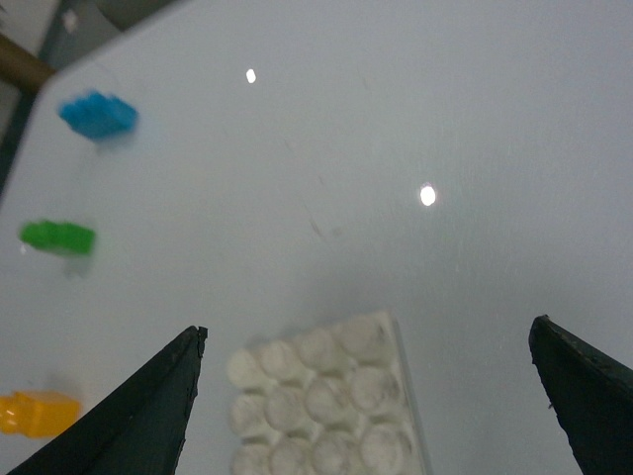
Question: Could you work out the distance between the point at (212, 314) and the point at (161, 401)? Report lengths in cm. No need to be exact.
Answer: Roughly 27 centimetres.

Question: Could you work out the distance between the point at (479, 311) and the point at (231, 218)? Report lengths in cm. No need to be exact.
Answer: Roughly 23 centimetres.

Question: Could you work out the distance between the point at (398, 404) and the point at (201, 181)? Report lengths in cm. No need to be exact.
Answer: Roughly 30 centimetres.

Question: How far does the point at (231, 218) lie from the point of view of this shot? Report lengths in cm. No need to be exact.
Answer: Roughly 37 centimetres.

